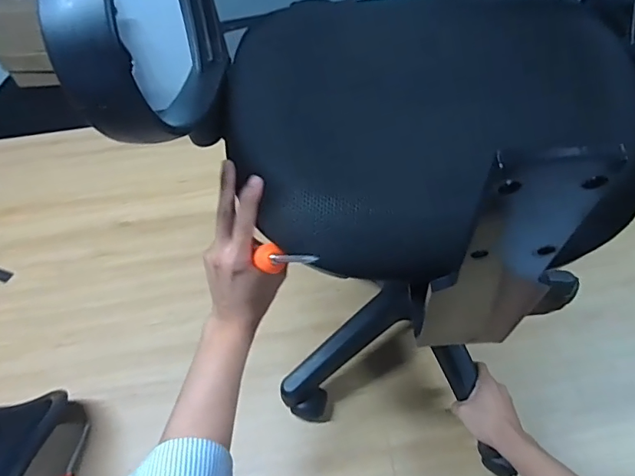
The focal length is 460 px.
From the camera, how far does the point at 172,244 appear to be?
1.022 meters

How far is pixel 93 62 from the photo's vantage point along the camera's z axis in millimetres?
326

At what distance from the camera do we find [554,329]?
796 mm

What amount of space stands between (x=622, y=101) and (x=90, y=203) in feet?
3.630

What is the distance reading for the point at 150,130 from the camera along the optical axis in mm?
376

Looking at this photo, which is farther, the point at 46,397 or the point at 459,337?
the point at 46,397

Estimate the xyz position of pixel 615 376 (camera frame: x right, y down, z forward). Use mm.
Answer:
(518, 242, 744)

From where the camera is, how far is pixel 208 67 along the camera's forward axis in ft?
1.758

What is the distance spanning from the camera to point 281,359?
2.576ft

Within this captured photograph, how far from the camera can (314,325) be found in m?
0.806

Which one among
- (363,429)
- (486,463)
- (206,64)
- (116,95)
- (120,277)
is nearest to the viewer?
(116,95)

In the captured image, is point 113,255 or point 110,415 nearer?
point 110,415

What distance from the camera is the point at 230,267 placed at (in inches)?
17.65

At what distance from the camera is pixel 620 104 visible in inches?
17.87

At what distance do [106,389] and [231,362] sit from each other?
482mm

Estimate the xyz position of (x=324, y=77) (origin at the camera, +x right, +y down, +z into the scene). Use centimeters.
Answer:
(1.1, -18.9, 54.9)

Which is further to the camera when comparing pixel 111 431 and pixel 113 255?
pixel 113 255

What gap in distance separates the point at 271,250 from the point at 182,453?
190mm

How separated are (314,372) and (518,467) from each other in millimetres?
309

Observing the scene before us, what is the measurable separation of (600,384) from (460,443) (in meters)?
0.285

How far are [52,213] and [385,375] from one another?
0.874m

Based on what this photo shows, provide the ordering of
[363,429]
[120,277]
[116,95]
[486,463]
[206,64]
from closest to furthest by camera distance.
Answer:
[116,95], [206,64], [486,463], [363,429], [120,277]

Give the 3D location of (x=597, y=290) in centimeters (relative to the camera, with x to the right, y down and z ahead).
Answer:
(51.8, 9.8, 80.0)
